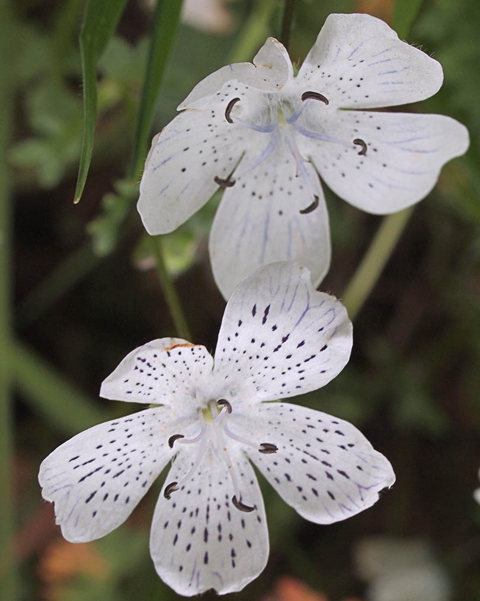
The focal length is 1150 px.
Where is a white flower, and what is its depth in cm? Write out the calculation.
Location: (224, 438)
Endpoints: (74, 542), (351, 330)
Size in pixels = sqrt((351 - 74)**2 + (542 - 330)**2) = 349 px
Physical size ~ 2.8 cm
Depth = focal length * physical size / size in pixels = 1150 * 2.8 / 349 = 9.2 cm
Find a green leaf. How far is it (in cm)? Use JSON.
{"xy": [112, 217], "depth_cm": 10.3}
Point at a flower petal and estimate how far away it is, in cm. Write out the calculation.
Location: (386, 157)
Endpoints: (316, 168), (468, 144)
Size in pixels = sqrt((468 - 316)**2 + (168 - 144)**2) = 154 px
Physical size ~ 1.2 cm
Depth = focal length * physical size / size in pixels = 1150 * 1.2 / 154 = 9.0 cm
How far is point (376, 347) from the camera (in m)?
0.143
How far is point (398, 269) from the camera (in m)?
0.146
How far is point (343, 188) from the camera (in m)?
0.095
